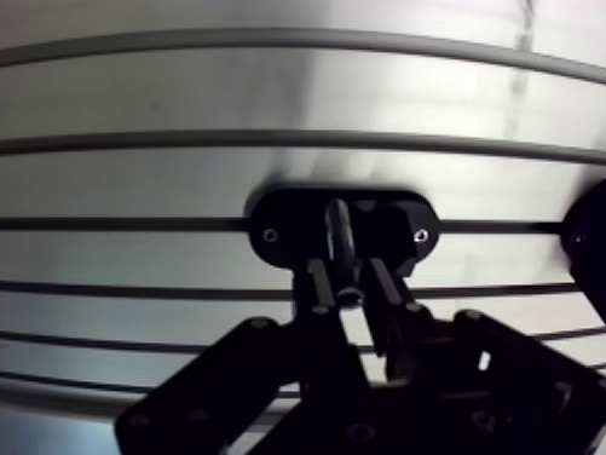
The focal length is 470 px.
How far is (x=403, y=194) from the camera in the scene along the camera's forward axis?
0.797ft

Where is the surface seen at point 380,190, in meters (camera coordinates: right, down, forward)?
(0.041, -0.019, 0.244)

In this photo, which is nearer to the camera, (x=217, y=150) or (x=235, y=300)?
(x=217, y=150)

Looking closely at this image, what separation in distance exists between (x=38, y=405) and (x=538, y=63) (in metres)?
0.435

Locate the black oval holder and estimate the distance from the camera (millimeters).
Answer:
(286, 226), 238 millimeters

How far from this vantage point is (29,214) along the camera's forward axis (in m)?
0.236

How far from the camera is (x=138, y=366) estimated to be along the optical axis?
0.309 meters

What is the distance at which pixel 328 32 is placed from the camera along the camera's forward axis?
20.1cm

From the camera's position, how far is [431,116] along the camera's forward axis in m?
0.222

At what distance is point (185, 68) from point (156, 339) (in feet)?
0.595

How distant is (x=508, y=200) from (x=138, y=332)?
24.7 centimetres

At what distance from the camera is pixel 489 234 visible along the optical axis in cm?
26.5

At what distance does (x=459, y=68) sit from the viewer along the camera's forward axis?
0.686 ft

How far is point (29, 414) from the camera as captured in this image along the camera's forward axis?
323mm

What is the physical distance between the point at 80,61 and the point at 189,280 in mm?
140

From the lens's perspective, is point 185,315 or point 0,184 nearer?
point 0,184

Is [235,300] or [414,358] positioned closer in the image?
[414,358]

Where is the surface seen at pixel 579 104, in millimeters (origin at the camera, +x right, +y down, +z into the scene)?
(157, -68, 221)
